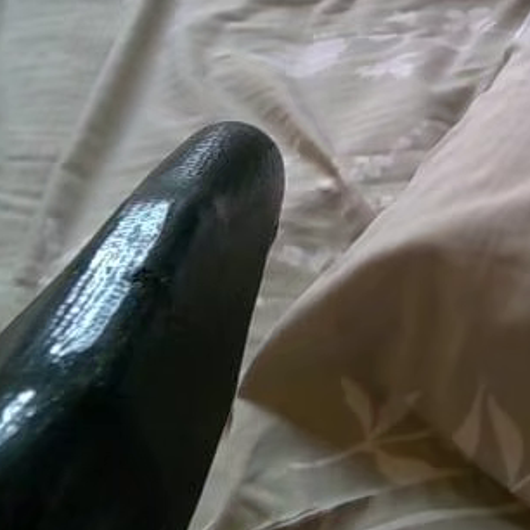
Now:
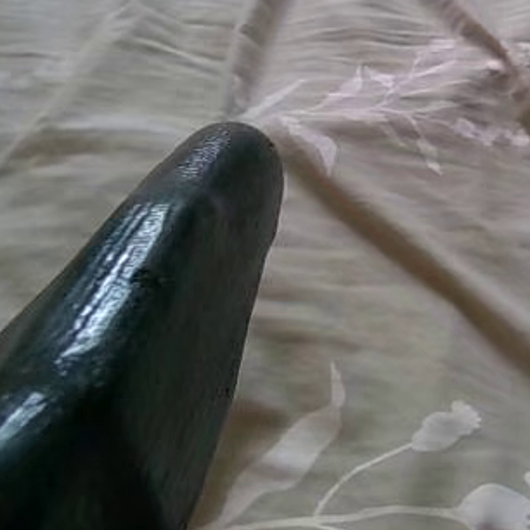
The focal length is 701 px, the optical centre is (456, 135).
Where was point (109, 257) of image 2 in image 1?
on the gripper
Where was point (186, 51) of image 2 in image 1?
[5, 191]
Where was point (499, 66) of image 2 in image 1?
[331, 185]
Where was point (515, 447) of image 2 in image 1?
out of view
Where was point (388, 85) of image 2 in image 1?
hidden
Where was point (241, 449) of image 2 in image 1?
out of view
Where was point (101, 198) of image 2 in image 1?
out of view
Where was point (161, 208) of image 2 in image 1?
on the gripper
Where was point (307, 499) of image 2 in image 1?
out of view
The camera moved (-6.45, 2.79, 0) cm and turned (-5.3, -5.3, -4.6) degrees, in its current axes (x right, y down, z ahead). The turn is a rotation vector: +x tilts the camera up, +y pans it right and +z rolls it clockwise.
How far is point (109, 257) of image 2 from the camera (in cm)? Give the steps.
Match in image 1: it moves with the camera, so can't triangulate
Depth ~ 6.5 cm
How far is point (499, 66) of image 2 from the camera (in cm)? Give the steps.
Match in image 1: (331, 185)
Lens distortion: small
Without the rotation = (331, 185) rotated by (5.3, 5.3, 4.6) degrees = (396, 112)
Shift in x = 396 - 499 = -103 px
Pixels from centre = 396 - 456 = -60 px
Depth = (focal length * move right - pixels from centre * move ahead) / shift = (701 * (-6.45) - (-60) * 0) / (-103) = (-4521.45 - 0) / (-103) = -4521.45 / (-103) = 43.9 cm
